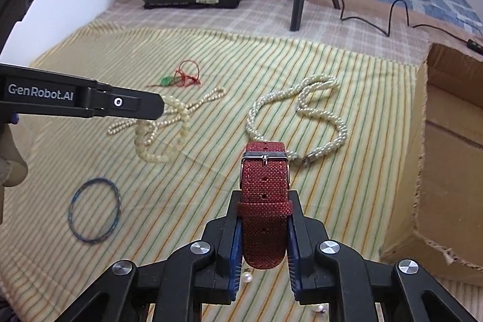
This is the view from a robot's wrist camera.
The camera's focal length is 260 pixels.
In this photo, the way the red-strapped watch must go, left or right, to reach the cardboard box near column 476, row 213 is right.
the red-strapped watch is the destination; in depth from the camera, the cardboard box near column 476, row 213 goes closer
